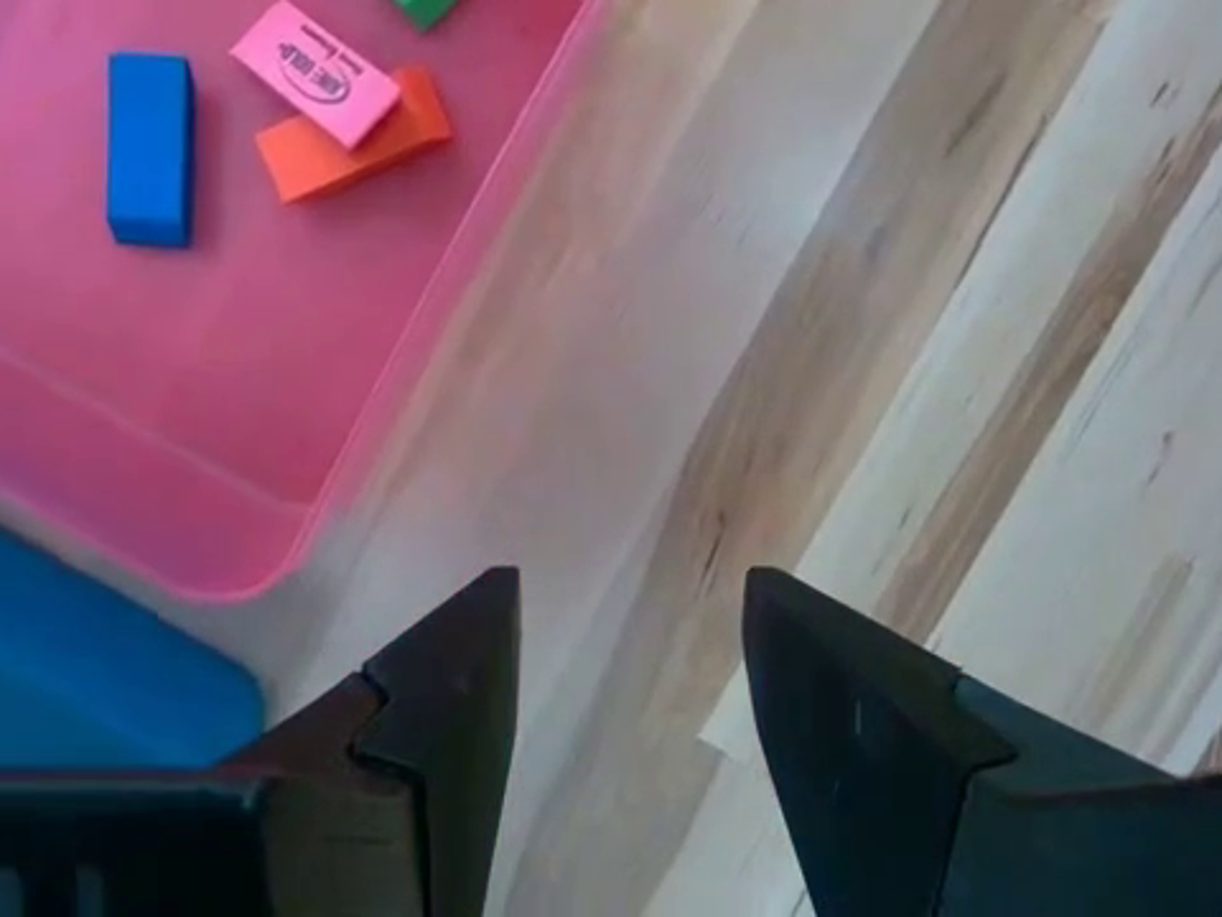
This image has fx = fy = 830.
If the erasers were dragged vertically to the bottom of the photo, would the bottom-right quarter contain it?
no
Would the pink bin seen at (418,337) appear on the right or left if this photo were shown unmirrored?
left
